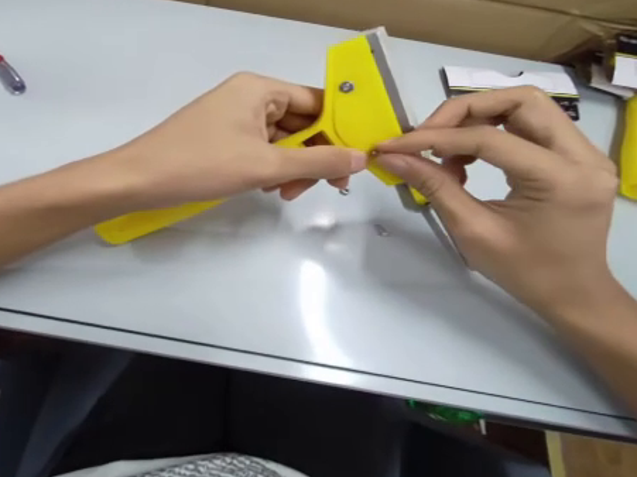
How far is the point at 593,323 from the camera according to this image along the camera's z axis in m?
0.239

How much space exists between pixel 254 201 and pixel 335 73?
133 millimetres

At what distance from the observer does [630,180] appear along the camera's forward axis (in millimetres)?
375

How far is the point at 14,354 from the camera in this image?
21.38 inches

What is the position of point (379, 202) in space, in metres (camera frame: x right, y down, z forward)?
(0.039, -0.036, 0.324)

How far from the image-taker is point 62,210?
180 millimetres

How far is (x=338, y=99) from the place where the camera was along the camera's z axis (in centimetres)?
20.5

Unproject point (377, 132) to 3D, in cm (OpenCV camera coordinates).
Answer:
(2.7, -7.0, 21.9)

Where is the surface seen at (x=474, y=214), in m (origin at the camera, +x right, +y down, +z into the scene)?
(0.066, -0.017, 0.217)

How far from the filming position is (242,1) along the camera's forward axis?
1.232 feet

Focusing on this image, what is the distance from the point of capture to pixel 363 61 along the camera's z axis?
196 mm

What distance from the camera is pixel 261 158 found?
0.181m

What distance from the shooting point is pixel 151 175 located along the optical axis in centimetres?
17.8
